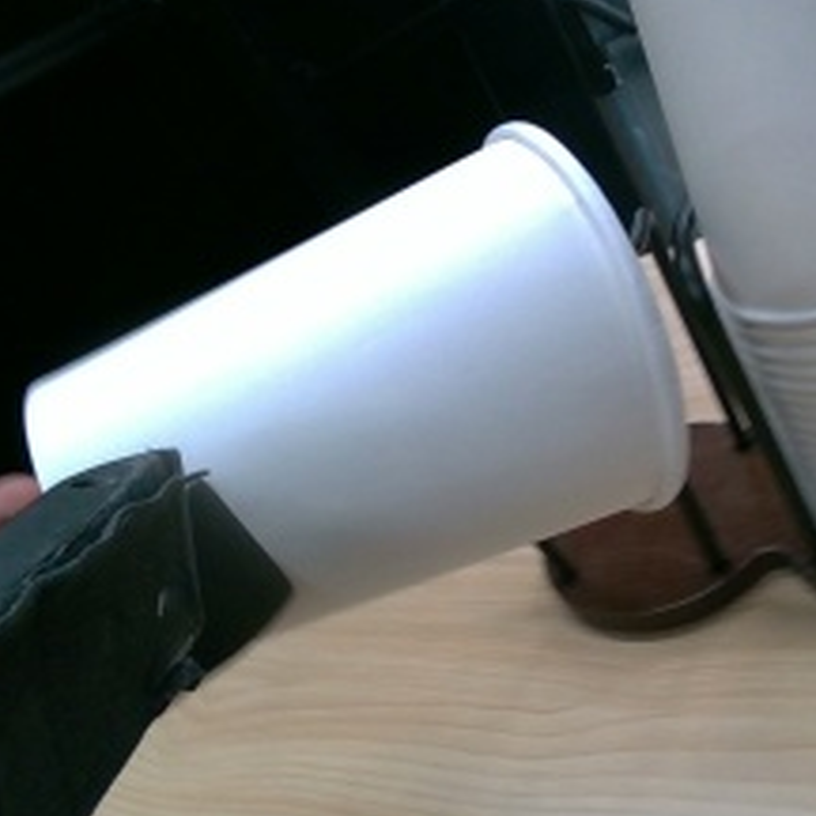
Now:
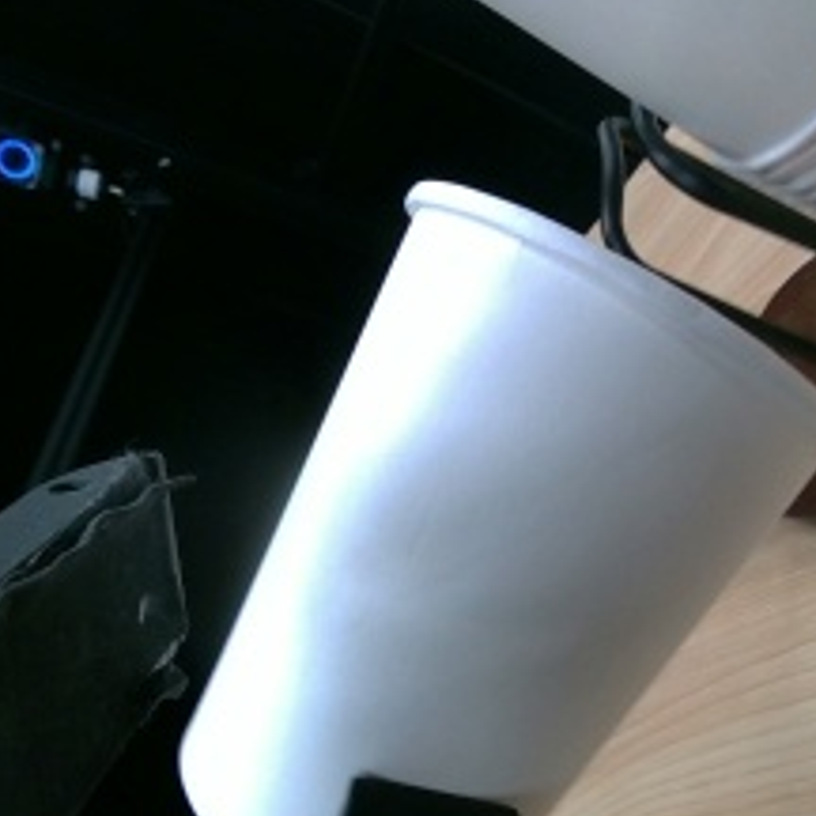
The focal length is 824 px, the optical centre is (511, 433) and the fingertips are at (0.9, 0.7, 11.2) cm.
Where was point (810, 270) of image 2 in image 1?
[707, 428]
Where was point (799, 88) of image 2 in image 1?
[815, 283]
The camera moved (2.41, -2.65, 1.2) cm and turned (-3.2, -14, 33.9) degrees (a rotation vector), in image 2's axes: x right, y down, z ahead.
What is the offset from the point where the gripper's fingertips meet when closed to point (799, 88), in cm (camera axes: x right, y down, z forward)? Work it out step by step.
Match in image 1: (815, 283)
Lens distortion: small
Without the rotation = (815, 283) rotated by (3.2, 14, -33.9) degrees = (890, -9)
Disparity in y = -9 - 88 = -97 px
Pixels from centre = -9 - 433 = -442 px
Depth = (focal length · move down - pixels from centre · move ahead) / disparity = (824 · (-2.65) - (-442) · 1.2) / (-97) = (-2183.6 - (-530.4)) / (-97) = -1653.2 / (-97) = 17.0 cm
Right of the camera = (x - centre x) · depth / focal length = (799 - 511) · 17.0 / 824 = 5.9 cm
Down from the camera = (y - centre y) · depth / focal length = (88 - 433) · 17.0 / 824 = -7.1 cm
From the fingertips = (right, down, depth) - fingertips = (5.9, -7.1, 17.0) - (0.9, 0.7, 11.2) = (5.0, -7.8, 5.8) cm
Would the fingertips close on that exact spot? no
